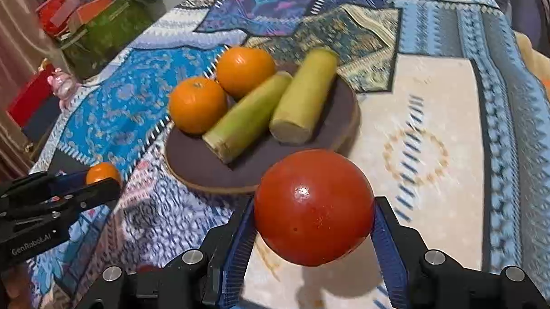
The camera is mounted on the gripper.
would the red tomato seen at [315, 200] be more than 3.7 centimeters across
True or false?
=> true
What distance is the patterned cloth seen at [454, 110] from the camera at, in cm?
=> about 23.8 centimeters
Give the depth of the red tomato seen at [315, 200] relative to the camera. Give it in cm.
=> about 9.8 centimeters
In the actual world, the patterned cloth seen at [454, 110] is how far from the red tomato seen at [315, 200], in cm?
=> about 19.7 centimeters
